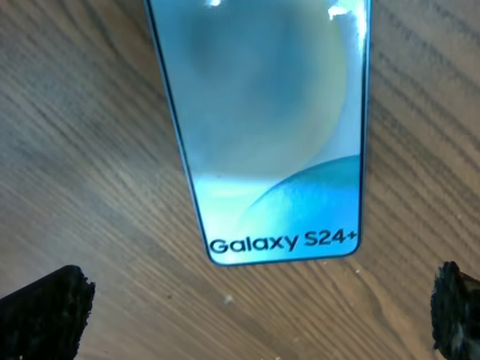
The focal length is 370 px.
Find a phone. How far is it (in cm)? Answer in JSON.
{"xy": [259, 17], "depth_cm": 12.3}
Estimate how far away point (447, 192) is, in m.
0.173
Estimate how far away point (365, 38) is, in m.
0.128
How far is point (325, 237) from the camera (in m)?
0.172
